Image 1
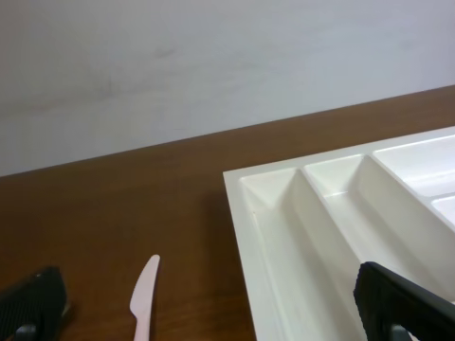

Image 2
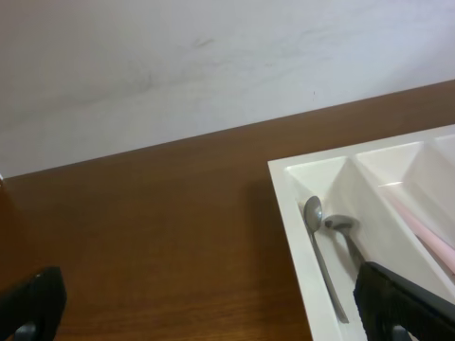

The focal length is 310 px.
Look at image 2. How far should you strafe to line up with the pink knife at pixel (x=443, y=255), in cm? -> Right: 20.0 cm.
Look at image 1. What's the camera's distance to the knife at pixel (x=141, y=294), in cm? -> 30.9 cm.
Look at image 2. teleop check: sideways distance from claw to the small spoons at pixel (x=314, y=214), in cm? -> Right: 10.8 cm.
